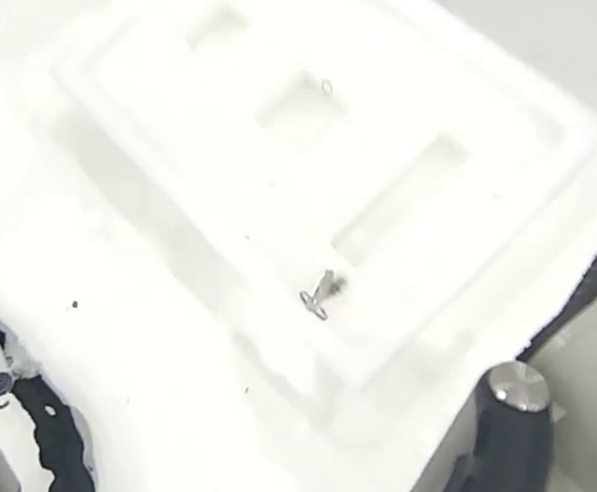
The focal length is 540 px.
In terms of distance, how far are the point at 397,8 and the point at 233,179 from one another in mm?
162

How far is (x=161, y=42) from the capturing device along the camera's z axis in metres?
0.368

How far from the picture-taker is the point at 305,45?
0.361 metres

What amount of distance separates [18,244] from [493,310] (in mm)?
328

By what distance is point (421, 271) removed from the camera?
0.311m

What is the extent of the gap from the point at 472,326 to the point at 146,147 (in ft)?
0.758

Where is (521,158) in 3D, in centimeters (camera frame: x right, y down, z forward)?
(12.7, -5.1, 32.2)

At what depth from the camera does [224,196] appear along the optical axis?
330 millimetres

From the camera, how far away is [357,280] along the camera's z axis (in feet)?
1.025

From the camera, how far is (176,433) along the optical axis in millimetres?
335

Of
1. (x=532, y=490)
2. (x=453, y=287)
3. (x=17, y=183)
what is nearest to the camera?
(x=532, y=490)

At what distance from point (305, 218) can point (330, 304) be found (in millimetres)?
55

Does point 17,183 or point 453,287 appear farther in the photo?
point 17,183

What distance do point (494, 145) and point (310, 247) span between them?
0.125 metres

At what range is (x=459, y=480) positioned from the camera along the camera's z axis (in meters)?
0.077

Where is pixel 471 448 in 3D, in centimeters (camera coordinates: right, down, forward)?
(2.4, 2.9, 7.9)

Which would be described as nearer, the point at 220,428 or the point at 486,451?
the point at 486,451

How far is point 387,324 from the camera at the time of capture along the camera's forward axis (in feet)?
0.982

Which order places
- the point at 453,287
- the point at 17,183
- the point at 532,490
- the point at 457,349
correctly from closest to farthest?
the point at 532,490 → the point at 453,287 → the point at 457,349 → the point at 17,183

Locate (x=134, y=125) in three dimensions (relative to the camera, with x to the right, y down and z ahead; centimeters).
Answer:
(-11.1, -8.1, 34.7)

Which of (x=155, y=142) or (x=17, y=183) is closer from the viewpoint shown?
(x=155, y=142)

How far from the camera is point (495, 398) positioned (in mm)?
83

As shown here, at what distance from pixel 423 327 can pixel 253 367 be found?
109 mm
